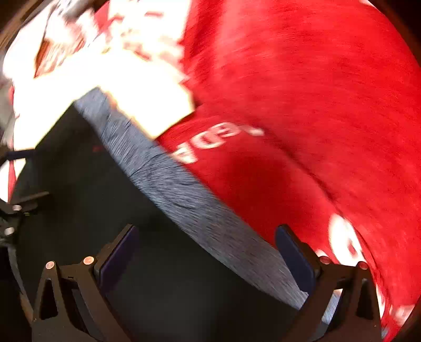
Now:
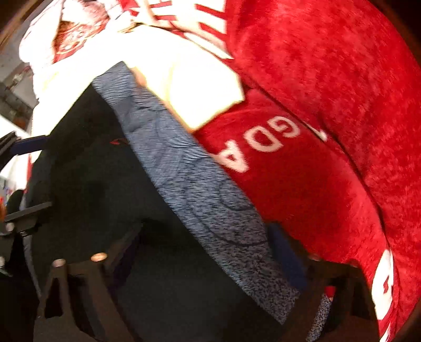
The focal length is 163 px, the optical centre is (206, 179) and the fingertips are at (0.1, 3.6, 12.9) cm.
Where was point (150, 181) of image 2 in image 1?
[129, 180]
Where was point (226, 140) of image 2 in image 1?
[179, 143]
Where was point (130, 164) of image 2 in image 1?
[110, 167]
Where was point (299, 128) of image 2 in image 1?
[236, 130]
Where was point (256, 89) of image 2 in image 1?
[205, 104]
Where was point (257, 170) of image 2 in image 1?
[204, 162]
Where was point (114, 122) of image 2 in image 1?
[94, 134]
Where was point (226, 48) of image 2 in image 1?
[182, 71]
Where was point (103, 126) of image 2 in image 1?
[85, 137]
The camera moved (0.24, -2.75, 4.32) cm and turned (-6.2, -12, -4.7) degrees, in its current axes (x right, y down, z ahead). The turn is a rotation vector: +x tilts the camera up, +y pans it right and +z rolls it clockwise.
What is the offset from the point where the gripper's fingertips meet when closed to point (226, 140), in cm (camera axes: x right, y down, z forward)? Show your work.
In image 1: (179, 143)
Lens distortion: small
Corrected for the turn = (179, 143) rotated by (6.2, 12, 4.7) degrees = (217, 124)
Shift in y = 124 - 140 = -16 px
Pixels from centre = 124 - 179 = -55 px
Depth = (focal length * move down - pixels from centre * move ahead) / shift = (163 * (-2.75) - (-55) * 4.32) / (-16) = (-448.25 - (-237.6)) / (-16) = -210.65 / (-16) = 13.2 cm
Right of the camera = (x - centre x) * depth / focal length = (226 - 206) * 13.2 / 163 = 1.6 cm
Down from the camera = (y - centre y) * depth / focal length = (140 - 179) * 13.2 / 163 = -3.2 cm
Offset = (right, down, depth) - fingertips = (1.6, -3.2, 13.2) - (0.1, 3.6, 12.9) = (1.5, -6.8, 0.3) cm
Between the fingers? no
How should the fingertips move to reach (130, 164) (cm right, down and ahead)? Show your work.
In image 1: (110, 167)
Lens distortion: too large to triangulate
Depth ~ 13.3 cm
Right of the camera ~ -6.7 cm
Down from the camera ~ -1.3 cm
Offset = (right, down, depth) - fingertips = (-6.7, -1.3, 13.3) - (0.1, 3.6, 12.9) = (-6.8, -4.9, 0.4) cm
Between the fingers? no
